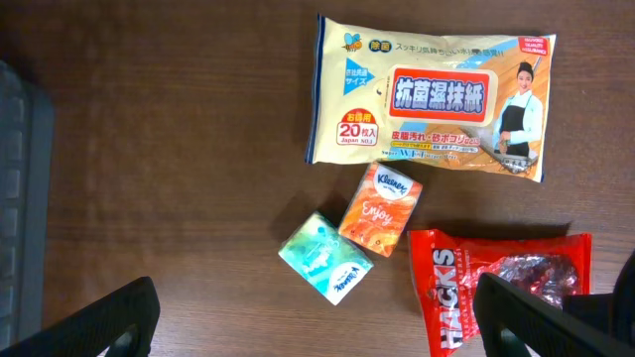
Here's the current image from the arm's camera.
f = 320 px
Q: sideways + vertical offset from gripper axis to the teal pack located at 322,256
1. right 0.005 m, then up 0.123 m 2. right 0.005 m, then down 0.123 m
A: 2.
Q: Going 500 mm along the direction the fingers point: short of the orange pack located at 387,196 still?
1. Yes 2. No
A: 2.
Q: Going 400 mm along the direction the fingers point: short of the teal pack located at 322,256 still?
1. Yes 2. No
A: 2.
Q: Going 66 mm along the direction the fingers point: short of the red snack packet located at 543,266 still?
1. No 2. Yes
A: 2.
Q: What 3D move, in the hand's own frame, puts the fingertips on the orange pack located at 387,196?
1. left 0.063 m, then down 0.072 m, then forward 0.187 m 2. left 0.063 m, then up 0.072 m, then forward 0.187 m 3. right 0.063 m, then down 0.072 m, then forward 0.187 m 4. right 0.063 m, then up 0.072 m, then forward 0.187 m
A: 3.
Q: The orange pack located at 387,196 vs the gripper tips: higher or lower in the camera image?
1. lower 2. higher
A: 2.
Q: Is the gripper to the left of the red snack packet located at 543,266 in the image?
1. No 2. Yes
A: 2.
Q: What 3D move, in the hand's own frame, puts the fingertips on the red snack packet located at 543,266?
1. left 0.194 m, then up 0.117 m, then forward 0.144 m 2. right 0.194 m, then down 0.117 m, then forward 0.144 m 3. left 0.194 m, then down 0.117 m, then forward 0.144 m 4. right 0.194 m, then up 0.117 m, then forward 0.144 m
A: 2.
